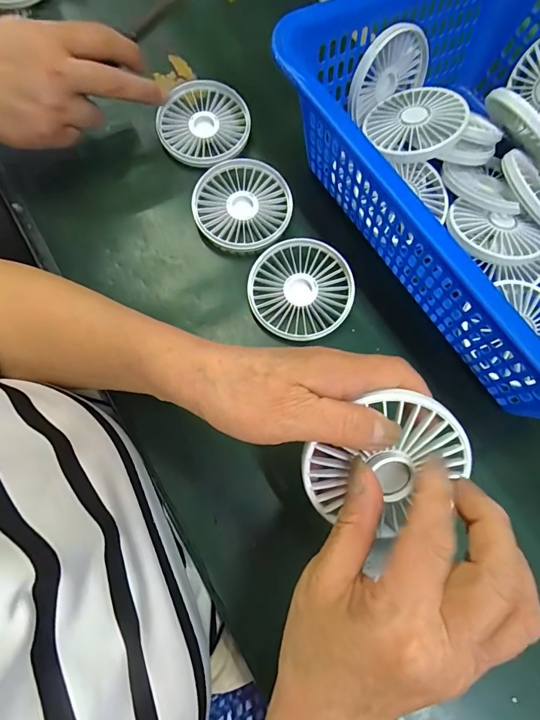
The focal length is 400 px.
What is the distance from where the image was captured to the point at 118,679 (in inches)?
7.02

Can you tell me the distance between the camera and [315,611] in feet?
0.59

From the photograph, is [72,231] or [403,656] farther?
[72,231]

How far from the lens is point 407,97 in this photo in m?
0.38

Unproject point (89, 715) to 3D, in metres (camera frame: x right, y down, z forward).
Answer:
(-0.073, 0.144, 0.162)

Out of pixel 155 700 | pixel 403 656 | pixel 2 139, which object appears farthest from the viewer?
pixel 2 139

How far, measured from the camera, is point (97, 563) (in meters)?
0.19

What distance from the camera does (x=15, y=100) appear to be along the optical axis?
0.997ft

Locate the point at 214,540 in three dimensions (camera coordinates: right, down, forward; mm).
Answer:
(-41, 133, 296)

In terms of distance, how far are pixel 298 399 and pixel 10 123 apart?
0.33 m

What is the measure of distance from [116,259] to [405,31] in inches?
12.34

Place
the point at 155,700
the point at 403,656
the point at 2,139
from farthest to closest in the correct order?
the point at 2,139 → the point at 155,700 → the point at 403,656

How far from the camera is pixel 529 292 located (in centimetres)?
33.5

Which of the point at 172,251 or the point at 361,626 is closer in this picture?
the point at 361,626

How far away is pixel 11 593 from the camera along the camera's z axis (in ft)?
0.49

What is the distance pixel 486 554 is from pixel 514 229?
0.30 metres

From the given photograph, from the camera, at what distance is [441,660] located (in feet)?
0.50

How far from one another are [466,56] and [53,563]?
1.804 feet

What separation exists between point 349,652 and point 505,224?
351 mm

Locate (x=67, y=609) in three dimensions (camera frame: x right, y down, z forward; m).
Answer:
(-0.085, 0.105, 0.169)

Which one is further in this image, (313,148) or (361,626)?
(313,148)

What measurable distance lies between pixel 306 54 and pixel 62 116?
20.0 centimetres

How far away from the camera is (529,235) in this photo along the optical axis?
0.35 metres
